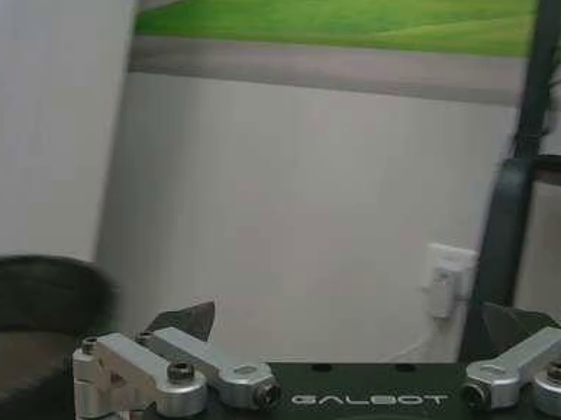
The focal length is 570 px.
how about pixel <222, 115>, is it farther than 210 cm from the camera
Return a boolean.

False

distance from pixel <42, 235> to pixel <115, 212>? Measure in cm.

42.8 cm.

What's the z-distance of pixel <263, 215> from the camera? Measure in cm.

116.2 cm.

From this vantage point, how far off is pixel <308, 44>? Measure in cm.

112.0 cm.

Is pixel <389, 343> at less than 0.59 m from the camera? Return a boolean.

False

